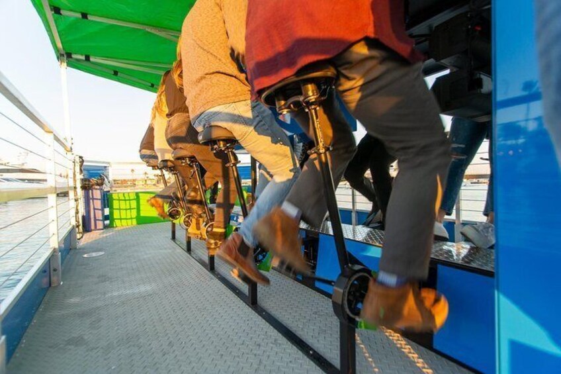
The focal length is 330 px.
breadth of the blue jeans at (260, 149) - 462mm.
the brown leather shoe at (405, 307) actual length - 261mm.
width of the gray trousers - 468mm.
